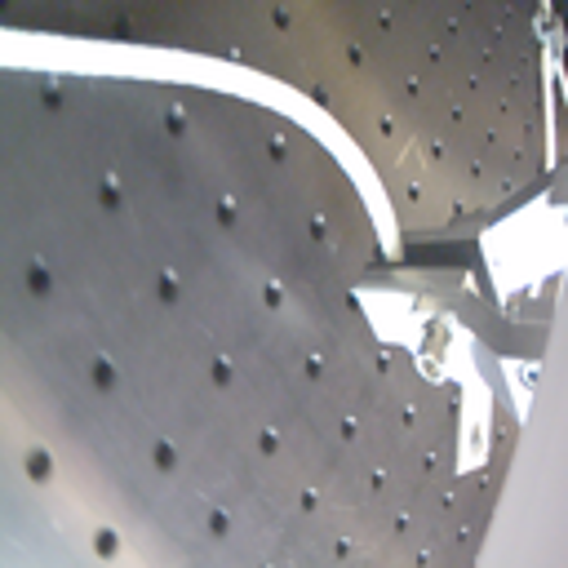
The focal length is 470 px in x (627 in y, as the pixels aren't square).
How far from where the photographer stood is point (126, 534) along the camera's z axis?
114 millimetres

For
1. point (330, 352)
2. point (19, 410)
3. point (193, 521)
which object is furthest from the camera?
point (330, 352)

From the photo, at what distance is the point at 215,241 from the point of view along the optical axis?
0.432 ft

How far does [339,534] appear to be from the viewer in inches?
6.31

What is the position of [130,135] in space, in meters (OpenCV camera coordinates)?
(-0.039, -0.029, 0.117)

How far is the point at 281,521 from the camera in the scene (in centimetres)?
14.5

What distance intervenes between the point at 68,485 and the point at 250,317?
6.3 centimetres

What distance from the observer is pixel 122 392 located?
0.378 ft

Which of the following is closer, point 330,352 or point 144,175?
point 144,175

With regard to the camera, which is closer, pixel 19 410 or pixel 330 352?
pixel 19 410

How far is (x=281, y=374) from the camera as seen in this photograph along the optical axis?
14.5 centimetres

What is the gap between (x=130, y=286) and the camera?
11.7 cm

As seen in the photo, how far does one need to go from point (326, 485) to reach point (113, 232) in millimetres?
96

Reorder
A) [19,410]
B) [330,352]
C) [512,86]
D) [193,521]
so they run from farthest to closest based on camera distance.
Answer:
[512,86], [330,352], [193,521], [19,410]

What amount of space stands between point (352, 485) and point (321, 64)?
0.376ft

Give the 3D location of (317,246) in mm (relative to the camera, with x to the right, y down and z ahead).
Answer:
(12, -9, 154)

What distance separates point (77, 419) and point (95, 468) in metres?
0.011

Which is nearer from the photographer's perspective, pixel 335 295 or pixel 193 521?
pixel 193 521

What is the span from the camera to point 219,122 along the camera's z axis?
0.436ft

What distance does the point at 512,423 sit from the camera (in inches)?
9.59

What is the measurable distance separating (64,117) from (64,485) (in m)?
0.069

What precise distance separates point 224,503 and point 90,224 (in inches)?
2.81

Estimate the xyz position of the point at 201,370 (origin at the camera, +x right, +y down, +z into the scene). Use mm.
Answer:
(-22, 18, 129)
